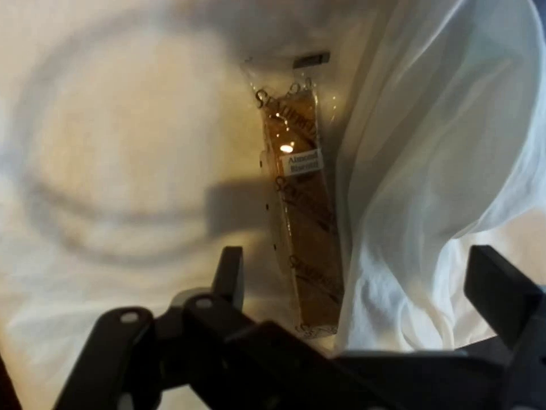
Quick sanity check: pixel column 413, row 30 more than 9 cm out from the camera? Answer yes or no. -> yes
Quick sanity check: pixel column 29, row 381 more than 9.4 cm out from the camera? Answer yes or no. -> yes
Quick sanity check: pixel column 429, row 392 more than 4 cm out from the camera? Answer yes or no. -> yes
